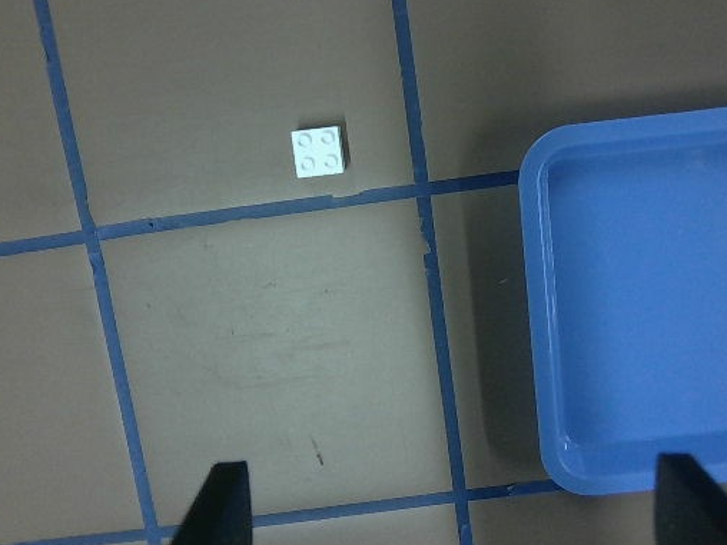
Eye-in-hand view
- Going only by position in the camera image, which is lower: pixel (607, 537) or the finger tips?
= Pixel (607, 537)
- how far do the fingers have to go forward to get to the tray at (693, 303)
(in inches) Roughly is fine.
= 13
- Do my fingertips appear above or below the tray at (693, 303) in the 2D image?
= Below
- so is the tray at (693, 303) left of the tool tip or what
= No
